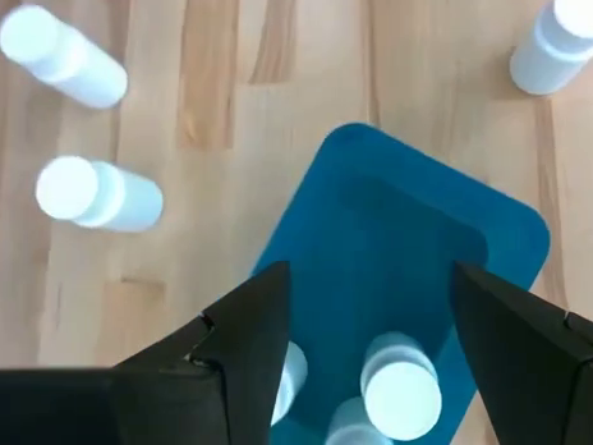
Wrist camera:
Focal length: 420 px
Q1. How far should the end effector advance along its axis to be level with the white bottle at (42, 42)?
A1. 16.6 cm

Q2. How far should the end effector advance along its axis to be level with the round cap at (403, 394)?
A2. 4.9 cm

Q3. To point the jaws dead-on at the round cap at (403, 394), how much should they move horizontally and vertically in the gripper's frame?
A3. 1.7 cm to the right, 8.4 cm down

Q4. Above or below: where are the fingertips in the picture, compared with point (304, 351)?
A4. above

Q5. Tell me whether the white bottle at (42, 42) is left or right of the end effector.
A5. left

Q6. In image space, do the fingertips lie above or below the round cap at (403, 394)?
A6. above

